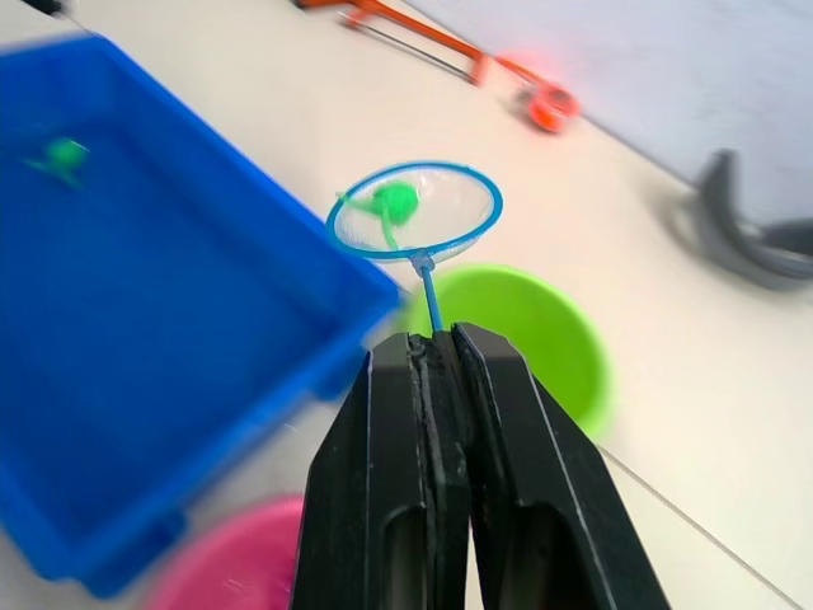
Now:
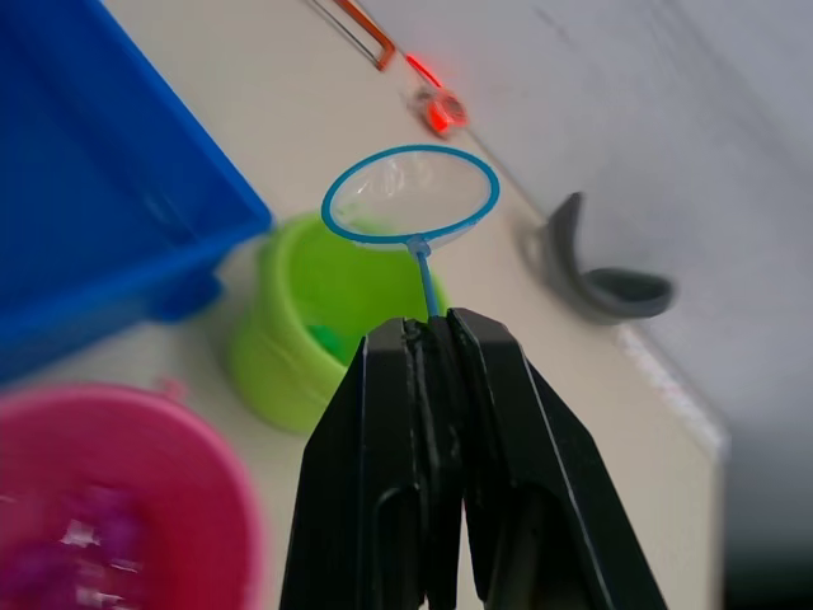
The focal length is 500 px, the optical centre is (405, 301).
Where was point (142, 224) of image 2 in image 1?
[284, 302]
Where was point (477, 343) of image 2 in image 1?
on the gripper
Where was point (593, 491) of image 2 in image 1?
on the gripper
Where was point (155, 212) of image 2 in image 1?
[292, 289]
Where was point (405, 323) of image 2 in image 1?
on the gripper
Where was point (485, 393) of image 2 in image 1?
on the gripper
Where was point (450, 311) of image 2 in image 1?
on the gripper
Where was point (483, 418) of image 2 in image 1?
on the gripper
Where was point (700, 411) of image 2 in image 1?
out of view
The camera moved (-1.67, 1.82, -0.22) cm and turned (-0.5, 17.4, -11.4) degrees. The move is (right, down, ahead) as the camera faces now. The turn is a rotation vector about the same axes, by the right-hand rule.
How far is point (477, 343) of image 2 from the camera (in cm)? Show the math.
In image 1: it moves with the camera, so can't triangulate
Depth by eye ~ 7.3 cm
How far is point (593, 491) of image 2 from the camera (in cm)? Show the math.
In image 1: it moves with the camera, so can't triangulate
Depth by eye ~ 5.8 cm
